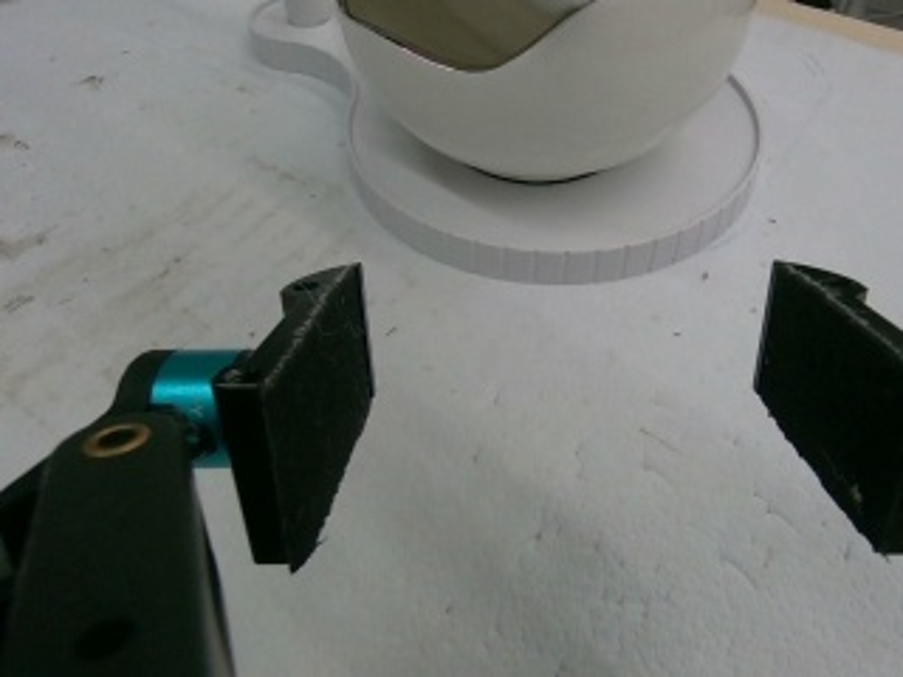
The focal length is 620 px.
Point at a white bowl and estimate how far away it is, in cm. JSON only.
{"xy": [548, 117], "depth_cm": 17.2}
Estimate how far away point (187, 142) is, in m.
0.259
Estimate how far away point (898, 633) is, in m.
0.142
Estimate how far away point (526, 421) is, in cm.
17.7
